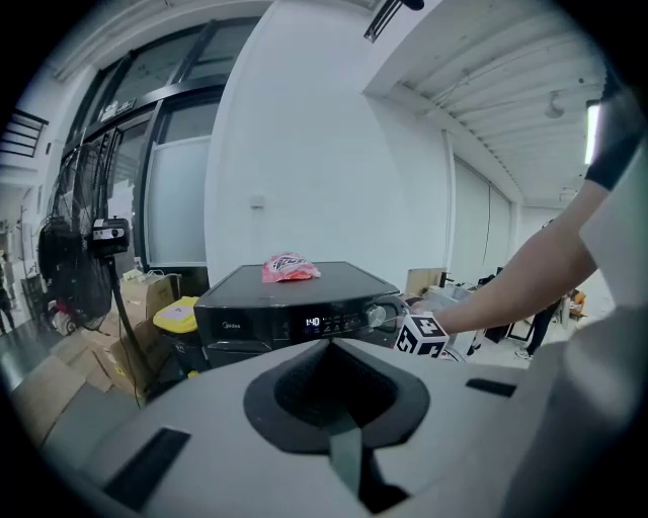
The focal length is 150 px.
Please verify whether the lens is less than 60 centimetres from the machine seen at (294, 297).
yes

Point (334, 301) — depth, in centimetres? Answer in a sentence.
The camera is separated from point (334, 301) by 37.2 centimetres.

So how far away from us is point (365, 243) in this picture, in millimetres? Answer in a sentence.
From the viewpoint of this photo, point (365, 243) is 1175 millimetres away.

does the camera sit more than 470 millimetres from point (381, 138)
yes

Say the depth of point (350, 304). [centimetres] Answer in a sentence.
Point (350, 304) sits 38.4 centimetres from the camera.

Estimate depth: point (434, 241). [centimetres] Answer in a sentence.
The z-distance from the camera to point (434, 241) is 137.1 centimetres.

